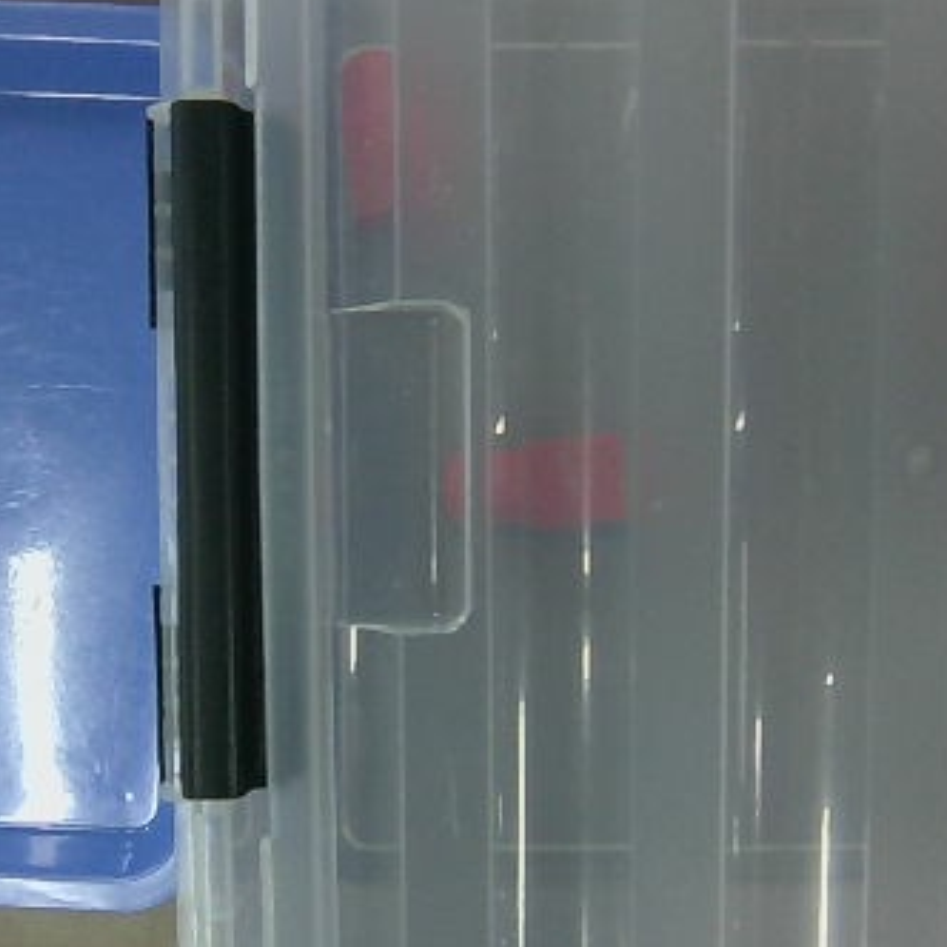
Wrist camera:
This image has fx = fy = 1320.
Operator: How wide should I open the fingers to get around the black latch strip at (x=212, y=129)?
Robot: About 0.8 inches
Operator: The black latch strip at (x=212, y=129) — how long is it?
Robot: About 6.9 inches
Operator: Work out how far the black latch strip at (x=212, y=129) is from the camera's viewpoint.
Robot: About 12.9 inches
